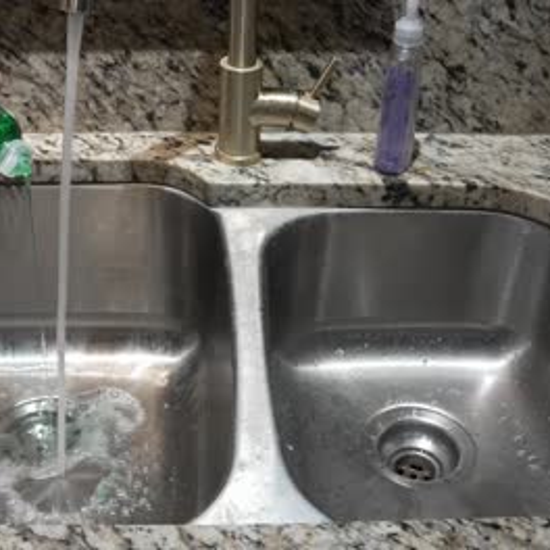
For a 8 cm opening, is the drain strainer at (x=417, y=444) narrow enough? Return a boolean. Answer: false
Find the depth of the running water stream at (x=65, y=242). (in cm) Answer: 119.5 cm
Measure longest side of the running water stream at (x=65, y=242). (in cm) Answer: 38.2 cm
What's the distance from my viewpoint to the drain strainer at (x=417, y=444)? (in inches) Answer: 49.4 in
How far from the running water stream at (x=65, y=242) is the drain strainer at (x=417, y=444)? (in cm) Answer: 38.1 cm
